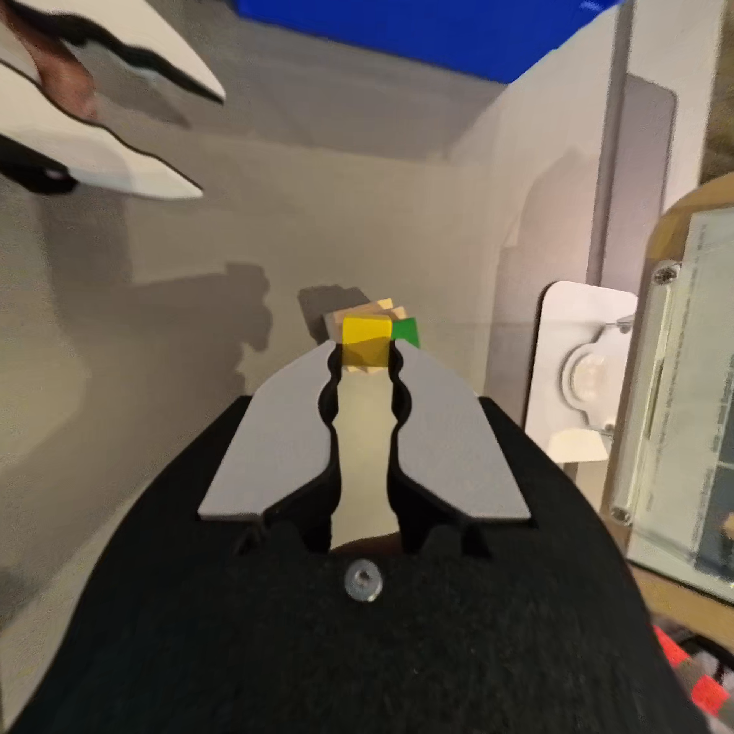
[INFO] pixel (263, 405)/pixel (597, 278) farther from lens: pixel (597, 278)
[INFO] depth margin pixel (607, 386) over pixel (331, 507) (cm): 33
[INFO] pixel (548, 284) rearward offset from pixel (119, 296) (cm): 13
